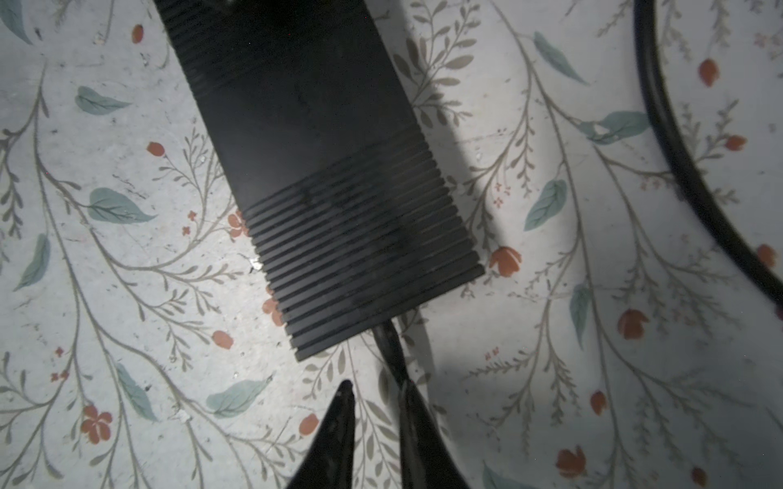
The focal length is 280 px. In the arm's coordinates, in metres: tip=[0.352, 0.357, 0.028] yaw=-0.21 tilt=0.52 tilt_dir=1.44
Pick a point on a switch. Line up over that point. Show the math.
Switch: at (322, 169)
Going straight down, the gripper lands at: (376, 371)
Offset right in the picture ≈ -0.016 m
Offset up in the picture ≈ 0.071 m
Picture right, in the arm's axes = (cos(yaw), sin(yaw)) = (cos(-0.21), sin(-0.21)) = (0.978, -0.208)
Picture up, in the arm's axes = (-sin(yaw), cos(yaw)) = (0.208, 0.978)
Move = offset right × picture right + offset up × picture up = -0.016 × (0.978, -0.208) + 0.071 × (0.208, 0.978) = (-0.001, 0.073) m
Target = tip + move = (0.352, 0.357) + (-0.001, 0.073) = (0.351, 0.430) m
Distance to move = √((-0.001)² + 0.073²) = 0.073 m
Lined up before moving (within 0.02 m)? 0.073 ≥ 0.02, so no
